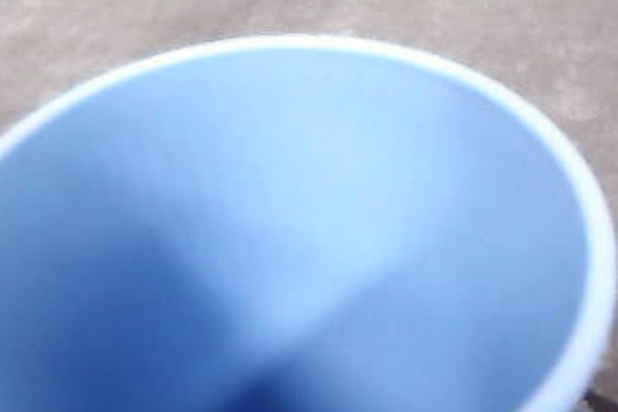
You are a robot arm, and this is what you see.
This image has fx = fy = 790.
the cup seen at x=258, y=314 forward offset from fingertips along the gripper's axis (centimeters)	1.7
